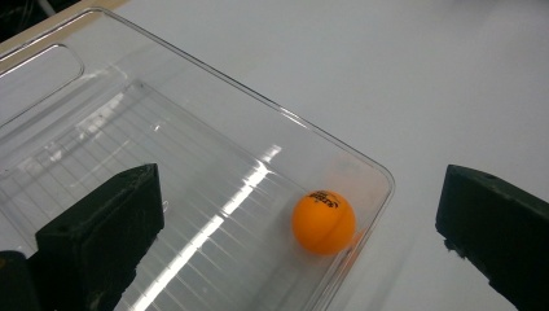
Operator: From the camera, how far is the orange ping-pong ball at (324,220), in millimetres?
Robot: 165 mm or so.
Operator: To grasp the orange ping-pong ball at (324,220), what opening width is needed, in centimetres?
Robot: About 3.8 cm.
